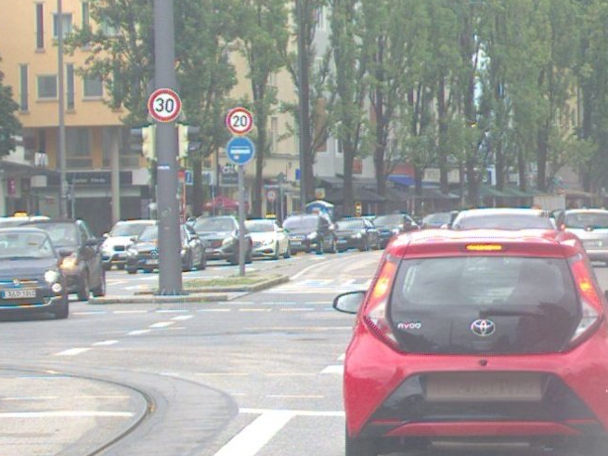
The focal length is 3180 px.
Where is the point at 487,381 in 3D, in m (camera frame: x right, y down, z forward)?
(1.01, 0.83, 17.42)

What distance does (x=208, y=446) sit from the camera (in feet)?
68.0

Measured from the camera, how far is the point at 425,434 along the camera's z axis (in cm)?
1726

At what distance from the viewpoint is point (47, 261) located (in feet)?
168

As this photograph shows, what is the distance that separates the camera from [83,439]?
71.3ft

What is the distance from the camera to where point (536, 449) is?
695 inches

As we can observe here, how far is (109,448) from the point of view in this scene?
20.9m

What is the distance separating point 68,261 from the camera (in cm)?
5130

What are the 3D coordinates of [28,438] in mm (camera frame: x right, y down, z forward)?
(-1883, 1430, 21930)

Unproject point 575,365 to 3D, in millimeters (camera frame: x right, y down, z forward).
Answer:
(1489, 749, 17374)

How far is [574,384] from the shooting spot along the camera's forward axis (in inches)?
684

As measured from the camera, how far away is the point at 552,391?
17388 mm

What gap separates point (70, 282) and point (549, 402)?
112 feet
